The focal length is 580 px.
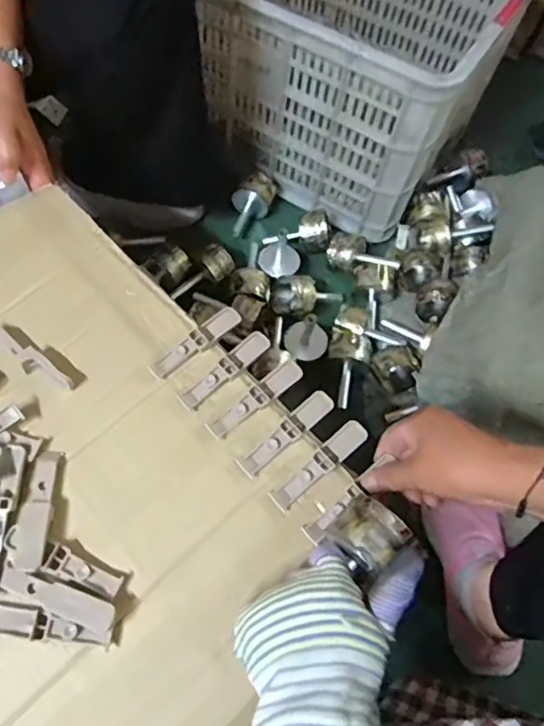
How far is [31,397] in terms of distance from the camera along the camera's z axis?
49.4 cm

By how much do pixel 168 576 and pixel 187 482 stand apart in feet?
0.25

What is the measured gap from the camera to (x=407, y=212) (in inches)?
37.49

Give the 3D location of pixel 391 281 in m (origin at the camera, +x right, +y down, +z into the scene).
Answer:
(0.172, -0.118, 0.864)

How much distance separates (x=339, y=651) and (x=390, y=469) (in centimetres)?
14.9

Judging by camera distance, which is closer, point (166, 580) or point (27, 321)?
point (166, 580)

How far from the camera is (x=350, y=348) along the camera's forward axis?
803 millimetres

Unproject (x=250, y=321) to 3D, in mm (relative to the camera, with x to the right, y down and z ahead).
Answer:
(-33, -59, 833)

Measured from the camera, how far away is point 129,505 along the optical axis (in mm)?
470

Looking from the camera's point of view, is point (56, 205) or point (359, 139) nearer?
point (56, 205)

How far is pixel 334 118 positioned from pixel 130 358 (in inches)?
19.09

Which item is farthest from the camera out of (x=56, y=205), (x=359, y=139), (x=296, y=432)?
(x=359, y=139)

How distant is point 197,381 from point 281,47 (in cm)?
50.5

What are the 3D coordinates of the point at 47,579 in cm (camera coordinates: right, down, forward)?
(-17.1, 16.5, 42.3)

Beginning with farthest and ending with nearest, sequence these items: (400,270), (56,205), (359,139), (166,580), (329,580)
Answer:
(400,270), (359,139), (56,205), (166,580), (329,580)

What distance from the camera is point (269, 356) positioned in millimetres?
784

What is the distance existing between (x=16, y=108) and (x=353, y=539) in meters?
0.54

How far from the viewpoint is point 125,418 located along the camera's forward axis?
498 mm

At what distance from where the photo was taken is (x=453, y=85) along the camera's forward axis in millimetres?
682

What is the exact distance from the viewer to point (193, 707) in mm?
410

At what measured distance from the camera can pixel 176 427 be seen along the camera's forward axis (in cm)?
49.6

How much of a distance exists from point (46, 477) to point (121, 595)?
11.3cm

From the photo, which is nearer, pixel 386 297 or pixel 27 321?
pixel 27 321
